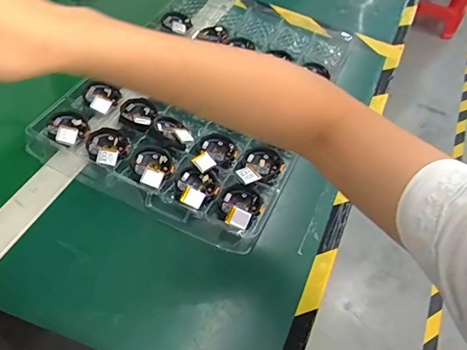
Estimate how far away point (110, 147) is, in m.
0.482
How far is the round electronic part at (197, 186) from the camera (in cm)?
45.8
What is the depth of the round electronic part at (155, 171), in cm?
47.4
